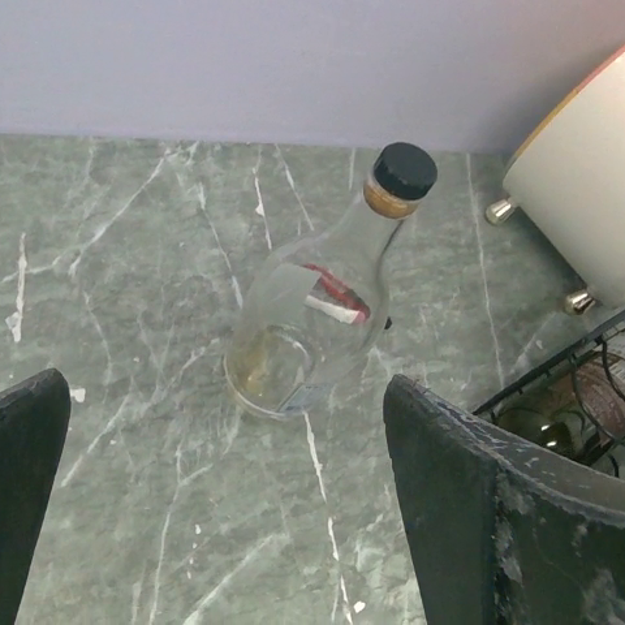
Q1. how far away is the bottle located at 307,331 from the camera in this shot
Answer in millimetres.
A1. roughly 348 mm

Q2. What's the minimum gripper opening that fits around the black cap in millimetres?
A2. roughly 28 mm

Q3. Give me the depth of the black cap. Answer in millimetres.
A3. roughly 257 mm

